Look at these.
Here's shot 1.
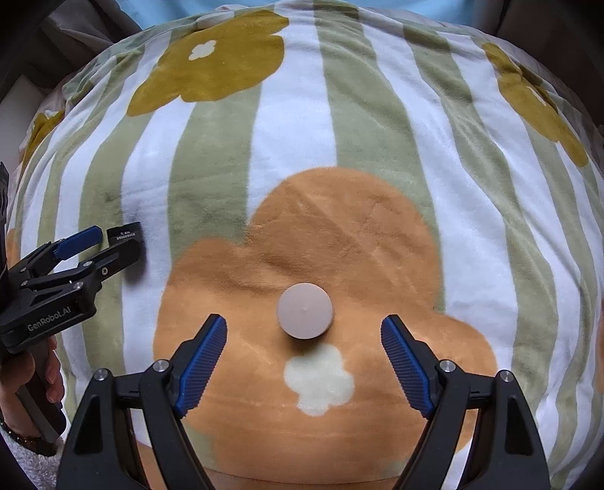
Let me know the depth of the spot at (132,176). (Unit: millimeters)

Approximately 167mm

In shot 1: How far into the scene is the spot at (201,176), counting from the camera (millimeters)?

Approximately 161mm

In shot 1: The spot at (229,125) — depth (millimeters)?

Approximately 170mm

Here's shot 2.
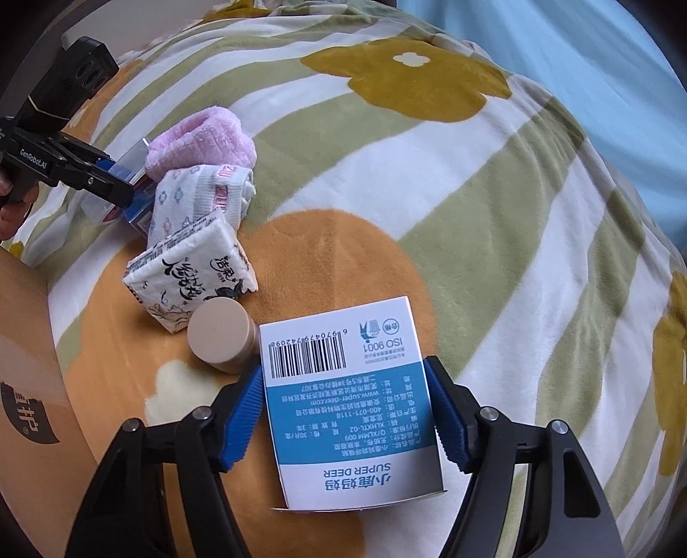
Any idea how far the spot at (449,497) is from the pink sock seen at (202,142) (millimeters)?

Approximately 230mm

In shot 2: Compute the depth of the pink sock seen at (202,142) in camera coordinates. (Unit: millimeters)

Approximately 118mm

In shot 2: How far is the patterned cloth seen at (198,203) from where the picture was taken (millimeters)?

Approximately 118mm

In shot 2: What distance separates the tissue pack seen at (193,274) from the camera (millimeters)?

Approximately 111mm

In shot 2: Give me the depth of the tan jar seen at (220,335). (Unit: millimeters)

Approximately 107mm

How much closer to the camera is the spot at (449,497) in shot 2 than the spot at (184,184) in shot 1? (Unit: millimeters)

71mm

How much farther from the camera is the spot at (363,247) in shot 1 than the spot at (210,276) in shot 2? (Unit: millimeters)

32mm

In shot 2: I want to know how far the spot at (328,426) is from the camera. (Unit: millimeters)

Approximately 91mm

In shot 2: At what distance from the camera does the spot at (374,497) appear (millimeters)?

Approximately 77mm

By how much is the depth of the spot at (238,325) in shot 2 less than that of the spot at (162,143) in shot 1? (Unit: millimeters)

62mm

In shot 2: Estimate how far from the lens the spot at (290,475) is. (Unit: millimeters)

Approximately 85mm

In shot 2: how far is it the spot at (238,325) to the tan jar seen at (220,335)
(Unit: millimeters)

Approximately 10mm

